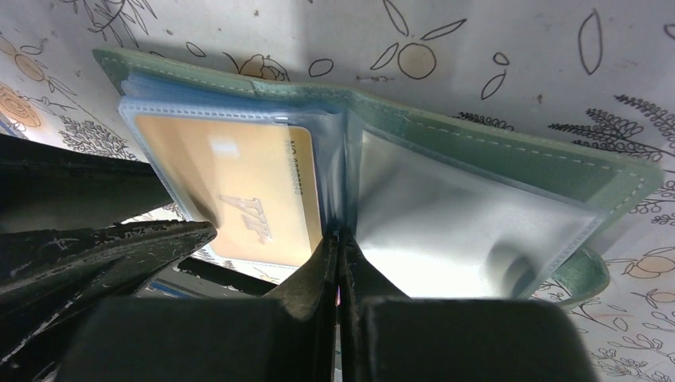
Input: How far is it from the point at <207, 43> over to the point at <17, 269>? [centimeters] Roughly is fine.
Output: 8 centimetres
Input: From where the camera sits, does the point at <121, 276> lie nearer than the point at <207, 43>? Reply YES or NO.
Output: NO
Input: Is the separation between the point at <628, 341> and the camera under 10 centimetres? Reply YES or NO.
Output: NO
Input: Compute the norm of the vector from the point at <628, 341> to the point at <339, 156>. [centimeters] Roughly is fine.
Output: 15 centimetres
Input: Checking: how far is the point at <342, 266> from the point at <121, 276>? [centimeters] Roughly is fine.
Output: 8 centimetres
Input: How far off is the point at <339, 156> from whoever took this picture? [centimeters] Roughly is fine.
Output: 10 centimetres
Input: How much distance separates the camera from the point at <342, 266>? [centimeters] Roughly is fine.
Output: 10 centimetres
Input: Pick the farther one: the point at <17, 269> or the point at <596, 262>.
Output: the point at <596, 262>
